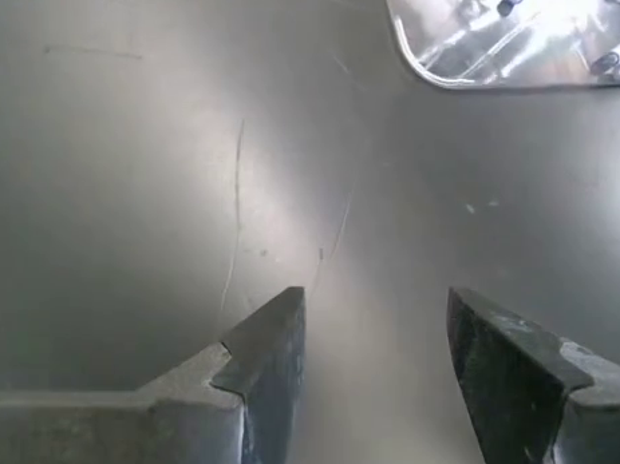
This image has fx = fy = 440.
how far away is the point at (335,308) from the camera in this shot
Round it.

Roughly 19 cm from the viewpoint.

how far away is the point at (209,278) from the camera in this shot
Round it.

Roughly 18 cm from the viewpoint.

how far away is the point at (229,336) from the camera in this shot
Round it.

Roughly 8 cm from the viewpoint.

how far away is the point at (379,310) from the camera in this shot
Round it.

Roughly 20 cm from the viewpoint.

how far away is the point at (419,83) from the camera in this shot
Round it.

Roughly 23 cm from the viewpoint.

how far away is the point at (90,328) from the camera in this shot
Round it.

Roughly 16 cm from the viewpoint.

